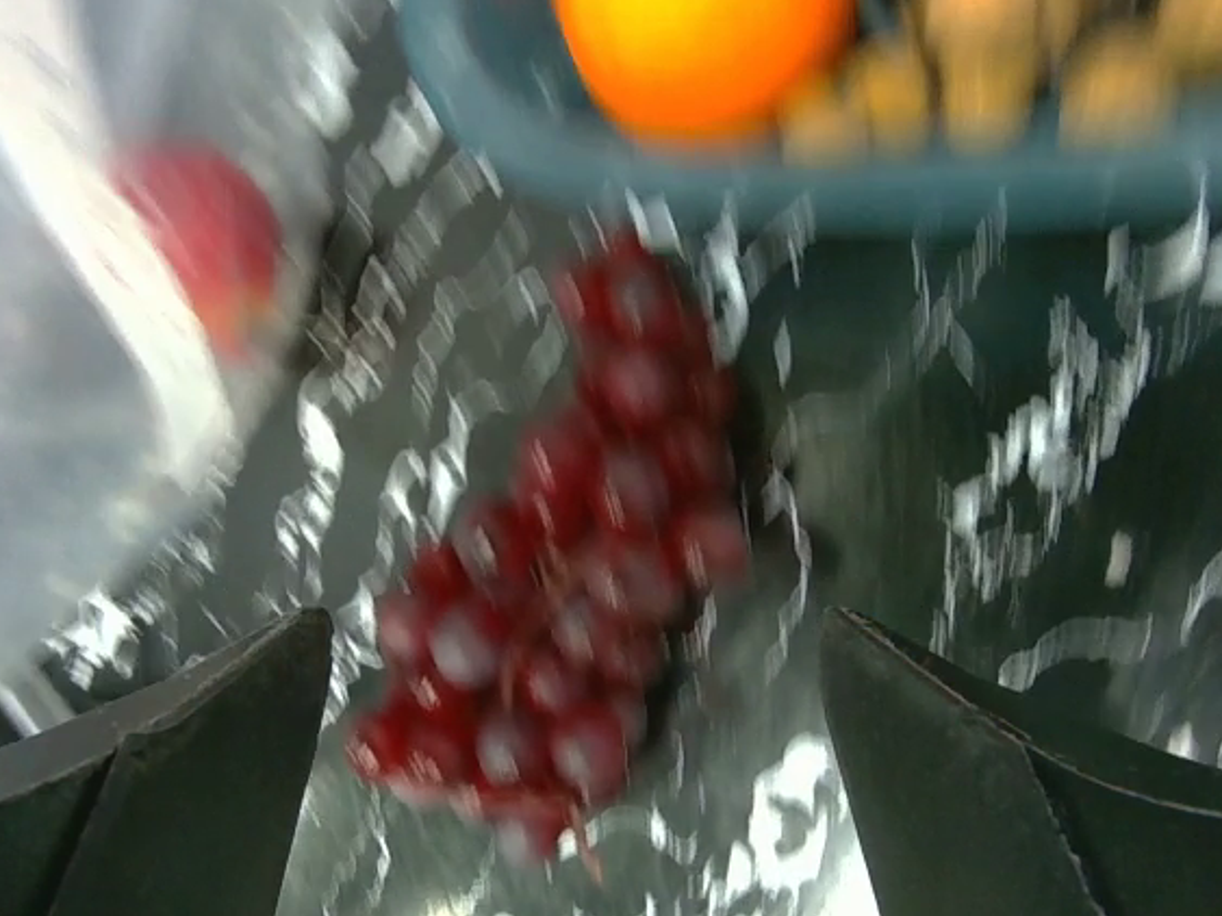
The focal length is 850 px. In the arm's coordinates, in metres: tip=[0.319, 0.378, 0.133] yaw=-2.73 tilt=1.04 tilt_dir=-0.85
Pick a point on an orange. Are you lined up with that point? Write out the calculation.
Orange: at (691, 64)
Going straight down, the gripper lands at: (760, 613)
Offset right in the picture ~ 0.008 m (measured parallel to the ground, though from here the point appears left of the landing spot)
Offset up in the picture ~ 0.128 m
Picture right, in the arm's axes = (cos(yaw), sin(yaw)) = (cos(-2.73), sin(-2.73)) = (-0.916, -0.400)
Picture up, in the arm's axes = (-sin(yaw), cos(yaw)) = (0.400, -0.916)
Move = offset right * picture right + offset up * picture up = 0.008 * (-0.916, -0.400) + 0.128 * (0.400, -0.916) = (0.044, -0.120) m
Target = tip + move = (0.319, 0.378) + (0.044, -0.120) = (0.363, 0.258) m
Distance to move = sqrt(0.044**2 + (-0.120)**2) = 0.128 m
Lined up (within 0.02 m)? 0.128 >= 0.02, so no
